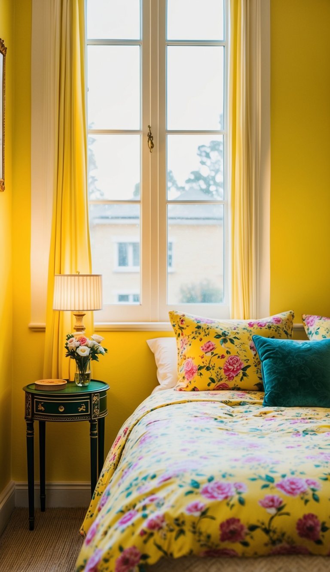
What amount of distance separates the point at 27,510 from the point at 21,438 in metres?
0.39

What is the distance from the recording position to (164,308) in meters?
3.14

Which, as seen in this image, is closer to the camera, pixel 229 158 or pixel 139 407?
pixel 139 407

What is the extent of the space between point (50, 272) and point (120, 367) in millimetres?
694

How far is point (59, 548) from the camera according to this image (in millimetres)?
2453

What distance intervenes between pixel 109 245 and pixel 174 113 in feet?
2.98

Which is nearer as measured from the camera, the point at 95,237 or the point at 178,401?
the point at 178,401

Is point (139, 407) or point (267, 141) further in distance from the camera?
point (267, 141)

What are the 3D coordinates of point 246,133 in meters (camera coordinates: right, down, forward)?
(0.48, -0.90, 3.04)

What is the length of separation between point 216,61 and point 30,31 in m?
1.12

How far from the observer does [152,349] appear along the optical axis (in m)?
3.00

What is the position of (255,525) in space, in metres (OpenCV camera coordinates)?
(0.21, 0.57, 1.22)

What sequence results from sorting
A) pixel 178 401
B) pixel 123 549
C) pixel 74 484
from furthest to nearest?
1. pixel 74 484
2. pixel 178 401
3. pixel 123 549

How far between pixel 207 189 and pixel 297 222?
58 cm

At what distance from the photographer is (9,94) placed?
2916 mm

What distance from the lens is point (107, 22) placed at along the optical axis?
3137 millimetres

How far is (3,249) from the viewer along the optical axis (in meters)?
2.81

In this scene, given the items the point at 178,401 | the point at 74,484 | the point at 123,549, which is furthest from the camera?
the point at 74,484

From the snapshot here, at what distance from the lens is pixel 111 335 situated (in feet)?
9.98

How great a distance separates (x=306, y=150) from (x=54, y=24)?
5.39 feet

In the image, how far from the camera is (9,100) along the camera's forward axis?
9.59 feet

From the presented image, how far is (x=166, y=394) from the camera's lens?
2.52m

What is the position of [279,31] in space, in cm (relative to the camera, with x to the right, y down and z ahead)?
(69, -152, 308)
